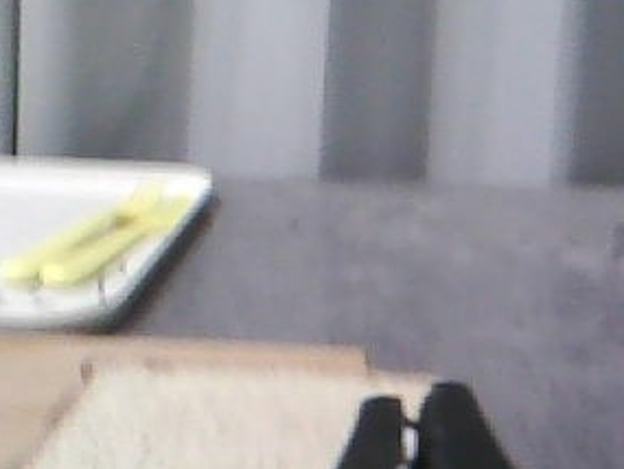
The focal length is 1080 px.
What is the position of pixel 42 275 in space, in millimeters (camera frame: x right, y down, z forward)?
(-135, 20, 562)

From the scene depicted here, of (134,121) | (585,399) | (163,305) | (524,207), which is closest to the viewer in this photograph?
(585,399)

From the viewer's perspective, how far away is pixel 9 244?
627 mm

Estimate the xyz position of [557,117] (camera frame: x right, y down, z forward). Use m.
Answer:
(0.180, -0.086, 0.775)

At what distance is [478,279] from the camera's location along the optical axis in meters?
0.576

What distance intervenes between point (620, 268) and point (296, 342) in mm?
209

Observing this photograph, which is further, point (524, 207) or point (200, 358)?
point (524, 207)

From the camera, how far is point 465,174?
31.75 inches

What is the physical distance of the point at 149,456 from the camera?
0.328 metres

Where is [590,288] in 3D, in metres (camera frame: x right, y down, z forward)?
(0.148, 0.029, 0.565)

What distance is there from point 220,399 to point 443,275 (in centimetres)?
24.6

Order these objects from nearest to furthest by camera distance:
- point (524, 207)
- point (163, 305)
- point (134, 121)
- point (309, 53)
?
point (163, 305) < point (524, 207) < point (309, 53) < point (134, 121)

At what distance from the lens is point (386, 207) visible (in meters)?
0.717

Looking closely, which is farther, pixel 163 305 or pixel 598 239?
pixel 598 239

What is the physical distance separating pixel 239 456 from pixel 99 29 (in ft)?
1.763

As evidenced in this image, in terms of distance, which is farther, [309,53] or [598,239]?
[309,53]

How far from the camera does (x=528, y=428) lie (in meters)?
0.414

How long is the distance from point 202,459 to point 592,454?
152mm

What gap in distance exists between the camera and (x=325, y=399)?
0.362 m

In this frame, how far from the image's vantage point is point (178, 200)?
2.267 feet

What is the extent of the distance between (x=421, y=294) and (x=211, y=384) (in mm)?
202

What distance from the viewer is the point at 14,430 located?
385 mm

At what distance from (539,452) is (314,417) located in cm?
9.8
